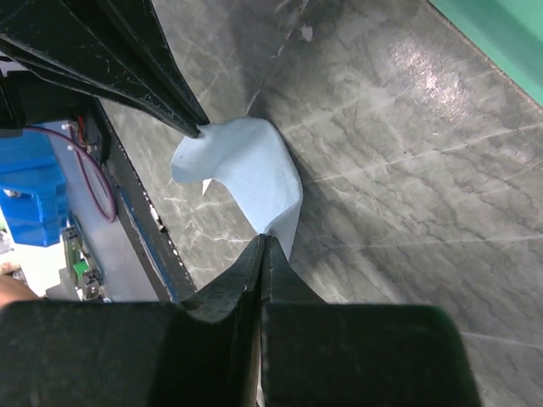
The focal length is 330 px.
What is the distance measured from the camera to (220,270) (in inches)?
10.91

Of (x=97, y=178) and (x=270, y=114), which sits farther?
(x=97, y=178)

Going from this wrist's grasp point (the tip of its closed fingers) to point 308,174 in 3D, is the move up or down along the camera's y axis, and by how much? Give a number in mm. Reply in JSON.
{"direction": "up", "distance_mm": 32}

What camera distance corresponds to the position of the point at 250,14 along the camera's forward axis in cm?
16.7

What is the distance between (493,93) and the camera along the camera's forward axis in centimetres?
10.2

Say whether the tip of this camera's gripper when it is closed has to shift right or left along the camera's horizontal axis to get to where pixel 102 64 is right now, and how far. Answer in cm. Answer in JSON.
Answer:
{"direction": "left", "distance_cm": 5.7}

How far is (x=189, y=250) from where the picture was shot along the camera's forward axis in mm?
312

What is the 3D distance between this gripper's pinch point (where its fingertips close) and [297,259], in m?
0.052

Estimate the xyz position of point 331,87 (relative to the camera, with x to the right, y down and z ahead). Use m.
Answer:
(0.023, -0.050, 0.145)

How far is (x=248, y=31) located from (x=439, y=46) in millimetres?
101

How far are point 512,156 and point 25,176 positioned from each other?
770 mm

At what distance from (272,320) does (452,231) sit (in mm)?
112

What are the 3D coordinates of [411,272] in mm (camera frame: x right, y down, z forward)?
(57, 30, 141)

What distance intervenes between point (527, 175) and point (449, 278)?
0.049 m

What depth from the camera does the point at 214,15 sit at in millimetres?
188

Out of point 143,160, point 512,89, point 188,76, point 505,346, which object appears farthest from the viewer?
point 143,160

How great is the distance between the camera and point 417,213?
0.132 metres

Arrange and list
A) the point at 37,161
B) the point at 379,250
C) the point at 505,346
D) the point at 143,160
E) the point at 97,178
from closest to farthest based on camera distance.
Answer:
1. the point at 505,346
2. the point at 379,250
3. the point at 143,160
4. the point at 97,178
5. the point at 37,161

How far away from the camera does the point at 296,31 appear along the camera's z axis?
5.89 inches

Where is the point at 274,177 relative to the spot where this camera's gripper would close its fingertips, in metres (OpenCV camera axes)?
(0.004, -0.031, 0.028)

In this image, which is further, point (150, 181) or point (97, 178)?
point (97, 178)

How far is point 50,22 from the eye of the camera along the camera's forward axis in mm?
97

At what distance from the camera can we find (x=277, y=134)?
174 millimetres

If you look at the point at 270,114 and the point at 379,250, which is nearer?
the point at 379,250

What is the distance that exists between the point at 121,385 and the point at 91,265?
0.833 m

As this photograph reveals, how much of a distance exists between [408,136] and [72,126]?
1.734ft

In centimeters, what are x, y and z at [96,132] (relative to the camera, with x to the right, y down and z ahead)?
(-21.4, -8.1, 39.0)
